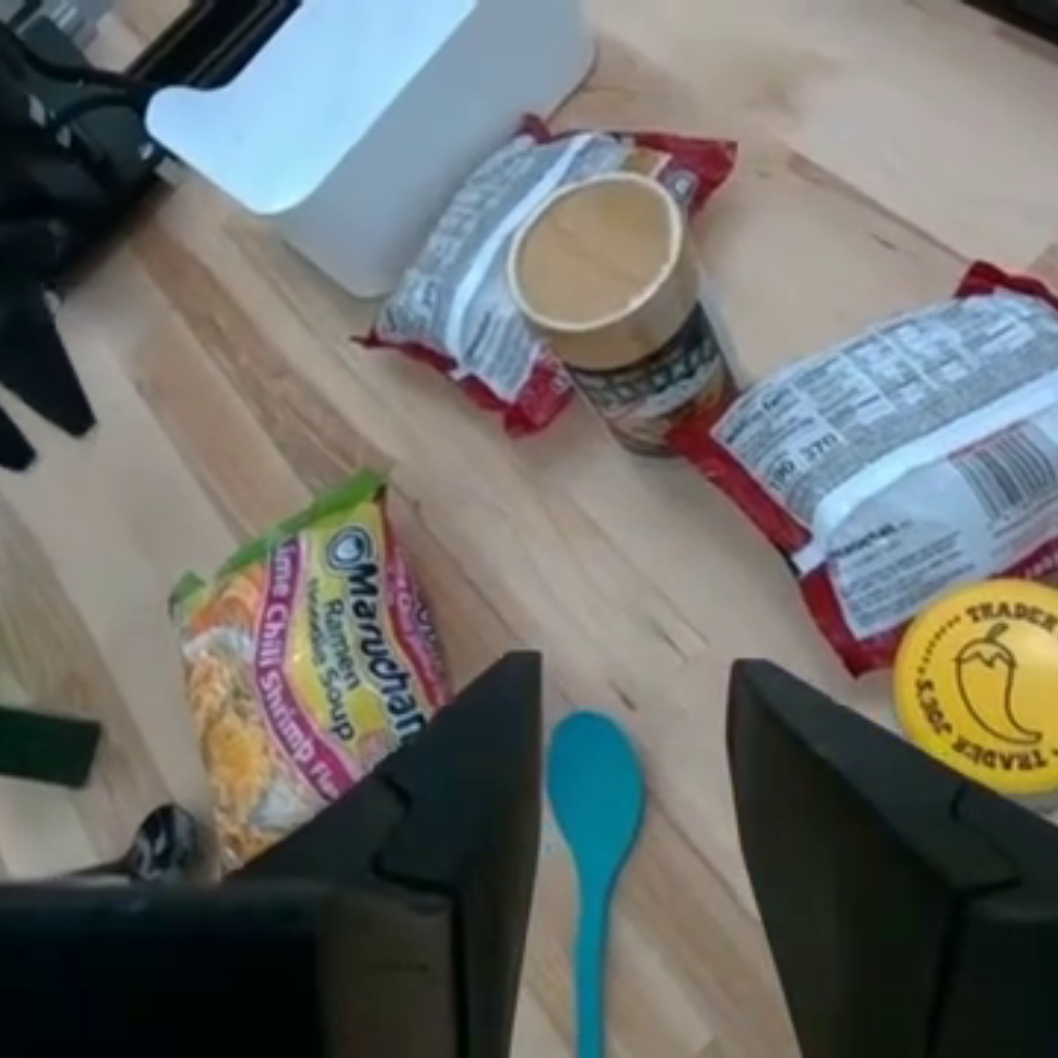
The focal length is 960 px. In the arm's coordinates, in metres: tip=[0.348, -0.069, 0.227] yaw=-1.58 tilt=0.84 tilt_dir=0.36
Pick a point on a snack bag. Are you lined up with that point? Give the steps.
Snack bag: at (318, 686)
Going straight down, the gripper lands at: (854, 863)
Offset right in the picture ≈ -0.183 m
Offset up in the picture ≈ 0.064 m
Picture right, in the arm's axes = (cos(yaw), sin(yaw)) = (cos(-1.58), sin(-1.58)) = (-0.009, -1.000)
Picture up, in the arm's axes = (-sin(yaw), cos(yaw)) = (1.000, -0.009)
Move = offset right × picture right + offset up × picture up = -0.183 × (-0.009, -1.000) + 0.064 × (1.000, -0.009) = (0.066, 0.182) m
New position = tip + move = (0.348, -0.069) + (0.066, 0.182) = (0.414, 0.113) m
Distance to move = √(0.066² + 0.182²) = 0.194 m
Lined up (within 0.02 m)? 0.194 ≥ 0.02, so no
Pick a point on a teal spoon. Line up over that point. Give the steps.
Teal spoon: at (598, 794)
Going straight down, the gripper lands at: (854, 863)
Offset right in the picture ≈ -0.085 m
Offset up in the picture ≈ 0.025 m
Picture right, in the arm's axes = (cos(yaw), sin(yaw)) = (cos(-1.58), sin(-1.58)) = (-0.009, -1.000)
Picture up, in the arm's axes = (-sin(yaw), cos(yaw)) = (1.000, -0.009)
Move = offset right × picture right + offset up × picture up = -0.085 × (-0.009, -1.000) + 0.025 × (1.000, -0.009) = (0.026, 0.085) m
New position = tip + move = (0.348, -0.069) + (0.026, 0.085) = (0.374, 0.016) m
Distance to move = √(0.026² + 0.085²) = 0.089 m
Lined up already (within 0.02 m)? 0.089 ≥ 0.02, so no
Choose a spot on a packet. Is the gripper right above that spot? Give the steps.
Packet: at (965, 454)
Going straight down, the gripper lands at: (854, 863)
Offset right in the picture ≈ 0.052 m
Offset up in the picture ≈ 0.113 m
Picture right, in the arm's axes = (cos(yaw), sin(yaw)) = (cos(-1.58), sin(-1.58)) = (-0.009, -1.000)
Picture up, in the arm's axes = (-sin(yaw), cos(yaw)) = (1.000, -0.009)
Move = offset right × picture right + offset up × picture up = 0.052 × (-0.009, -1.000) + 0.113 × (1.000, -0.009) = (0.113, -0.053) m
New position = tip + move = (0.348, -0.069) + (0.113, -0.053) = (0.461, -0.122) m
Distance to move = √(0.113² + (-0.053)²) = 0.125 m
Lined up (within 0.02 m)? 0.125 ≥ 0.02, so no
